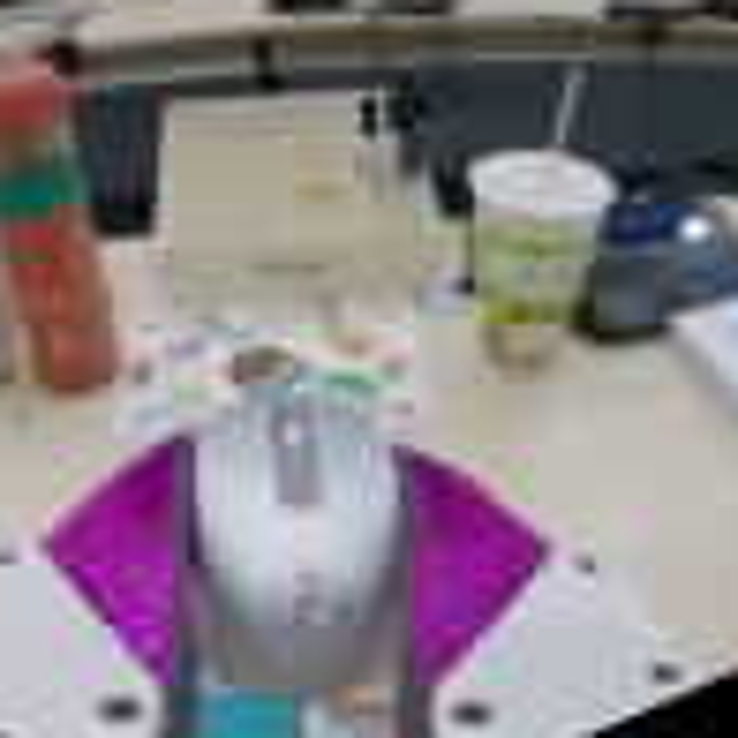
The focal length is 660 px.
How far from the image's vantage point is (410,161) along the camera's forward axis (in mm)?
512

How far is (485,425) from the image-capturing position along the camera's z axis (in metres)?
0.421

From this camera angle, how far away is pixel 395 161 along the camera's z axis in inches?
20.32

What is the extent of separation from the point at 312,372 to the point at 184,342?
10.2 centimetres

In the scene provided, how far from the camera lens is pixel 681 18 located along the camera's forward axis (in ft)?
4.585

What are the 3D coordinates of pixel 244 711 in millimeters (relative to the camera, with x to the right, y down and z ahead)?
(-50, 164, 272)

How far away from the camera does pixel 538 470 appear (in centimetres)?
39.1

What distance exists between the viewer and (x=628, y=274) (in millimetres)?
489

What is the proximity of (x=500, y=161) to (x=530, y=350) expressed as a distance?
12.6 centimetres

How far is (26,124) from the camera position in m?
0.310

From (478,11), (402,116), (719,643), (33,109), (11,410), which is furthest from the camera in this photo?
(478,11)

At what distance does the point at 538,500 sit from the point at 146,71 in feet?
4.611

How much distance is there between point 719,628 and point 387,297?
0.357 metres

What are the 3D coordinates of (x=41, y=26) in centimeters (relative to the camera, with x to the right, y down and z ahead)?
(-92.5, -92.9, 150.6)

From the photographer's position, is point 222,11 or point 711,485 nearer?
point 711,485

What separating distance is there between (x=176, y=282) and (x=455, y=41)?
1220 millimetres

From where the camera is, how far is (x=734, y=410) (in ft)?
1.323

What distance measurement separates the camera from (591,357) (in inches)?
18.41

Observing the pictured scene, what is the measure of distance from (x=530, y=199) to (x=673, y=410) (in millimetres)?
183

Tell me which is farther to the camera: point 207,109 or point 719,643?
point 207,109

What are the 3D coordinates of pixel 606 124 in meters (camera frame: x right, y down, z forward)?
(0.933, -0.882, 2.289)

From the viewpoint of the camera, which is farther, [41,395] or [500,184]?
[41,395]

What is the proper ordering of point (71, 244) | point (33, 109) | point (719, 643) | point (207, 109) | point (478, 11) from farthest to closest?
1. point (478, 11)
2. point (207, 109)
3. point (71, 244)
4. point (33, 109)
5. point (719, 643)
